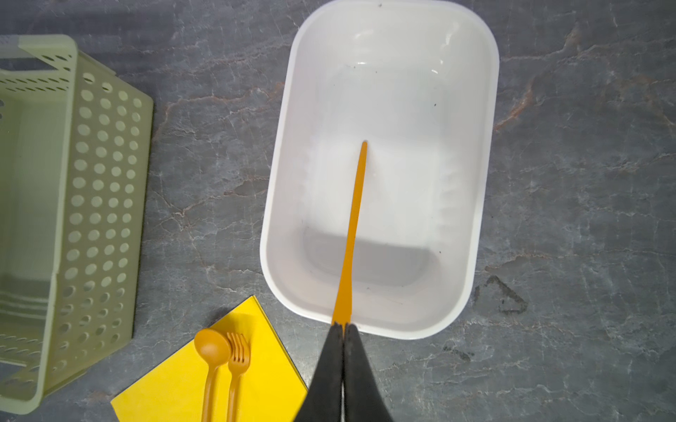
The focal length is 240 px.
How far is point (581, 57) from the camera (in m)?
0.232
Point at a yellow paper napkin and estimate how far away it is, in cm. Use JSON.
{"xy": [165, 396], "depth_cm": 26.1}
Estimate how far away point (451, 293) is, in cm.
18.1
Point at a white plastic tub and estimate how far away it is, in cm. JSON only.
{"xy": [393, 71], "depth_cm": 24.5}
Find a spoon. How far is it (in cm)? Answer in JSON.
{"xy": [212, 346], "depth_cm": 24.0}
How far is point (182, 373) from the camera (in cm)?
26.0
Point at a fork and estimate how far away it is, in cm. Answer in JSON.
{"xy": [240, 359], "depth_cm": 25.0}
